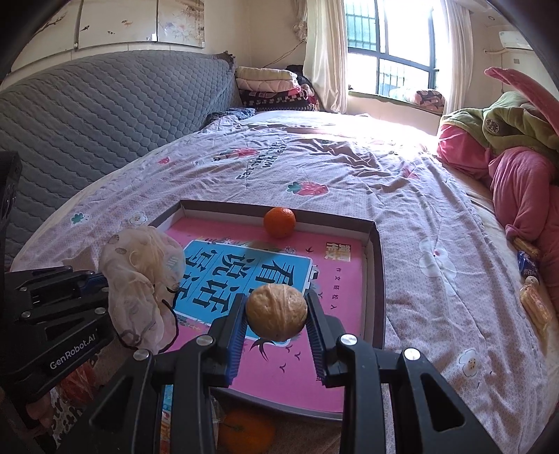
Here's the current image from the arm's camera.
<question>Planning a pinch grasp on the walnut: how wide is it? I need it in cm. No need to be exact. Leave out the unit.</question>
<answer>3</answer>
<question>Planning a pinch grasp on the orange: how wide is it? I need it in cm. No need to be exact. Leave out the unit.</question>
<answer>4</answer>
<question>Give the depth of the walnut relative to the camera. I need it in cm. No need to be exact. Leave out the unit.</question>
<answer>10</answer>
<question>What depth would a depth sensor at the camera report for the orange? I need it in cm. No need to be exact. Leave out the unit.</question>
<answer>26</answer>
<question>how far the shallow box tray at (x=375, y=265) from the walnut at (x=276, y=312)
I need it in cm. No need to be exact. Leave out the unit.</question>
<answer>15</answer>
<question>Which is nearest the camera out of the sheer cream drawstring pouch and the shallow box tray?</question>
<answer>sheer cream drawstring pouch</answer>
